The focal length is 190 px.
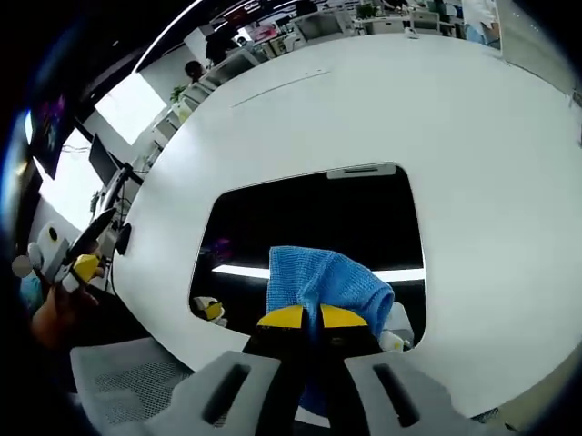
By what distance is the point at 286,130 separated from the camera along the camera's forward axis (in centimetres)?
26.3

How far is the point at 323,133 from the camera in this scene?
0.227 metres

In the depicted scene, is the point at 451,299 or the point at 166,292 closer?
the point at 451,299

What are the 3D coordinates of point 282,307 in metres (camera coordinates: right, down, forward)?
(-0.012, 0.055, 0.114)

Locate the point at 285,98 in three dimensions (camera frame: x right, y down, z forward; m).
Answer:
(-0.030, -0.254, 0.335)

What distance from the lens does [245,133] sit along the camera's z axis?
318mm

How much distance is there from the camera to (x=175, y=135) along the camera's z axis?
2.309ft

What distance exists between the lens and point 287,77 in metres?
0.422

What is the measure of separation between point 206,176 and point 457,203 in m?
0.349

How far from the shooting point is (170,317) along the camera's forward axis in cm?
18.6

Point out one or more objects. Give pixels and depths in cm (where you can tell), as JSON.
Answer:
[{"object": "cloth", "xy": [327, 277], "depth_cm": 11.3}, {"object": "mirror", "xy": [309, 213]}, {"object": "table", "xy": [491, 182]}]

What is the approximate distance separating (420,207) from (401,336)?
100mm

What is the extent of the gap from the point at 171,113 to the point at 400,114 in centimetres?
515.1

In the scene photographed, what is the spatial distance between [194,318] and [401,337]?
0.663 feet

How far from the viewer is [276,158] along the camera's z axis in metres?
0.236

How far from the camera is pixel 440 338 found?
8.6cm

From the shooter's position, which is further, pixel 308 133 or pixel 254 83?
pixel 254 83

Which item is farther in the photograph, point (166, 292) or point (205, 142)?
point (205, 142)
